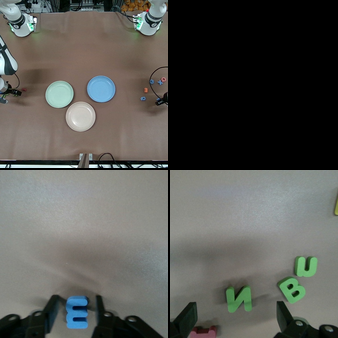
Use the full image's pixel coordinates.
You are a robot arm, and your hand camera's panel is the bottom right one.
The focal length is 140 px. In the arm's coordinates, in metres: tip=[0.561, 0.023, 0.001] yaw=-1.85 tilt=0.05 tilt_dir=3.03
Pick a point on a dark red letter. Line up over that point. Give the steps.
Dark red letter: at (203, 331)
Where the gripper would land: (236, 303)
Gap right in the picture ≈ -0.044 m
Gap up in the picture ≈ -0.039 m
Picture right, in the arm's axes = (cos(yaw), sin(yaw)) = (cos(-1.85), sin(-1.85)) = (-0.276, -0.961)
Picture up, in the arm's axes = (-sin(yaw), cos(yaw)) = (0.961, -0.276)
Move = gap right × picture right + gap up × picture up = -0.044 × (-0.276, -0.961) + (-0.039) × (0.961, -0.276) = (-0.025, 0.053) m
New position = tip + move = (0.561, 0.023) + (-0.025, 0.053) = (0.536, 0.076) m
Length of the move = √((-0.025)² + 0.053²) = 0.059 m
Lined up already (within 0.02 m)? 0.059 ≥ 0.02, so no
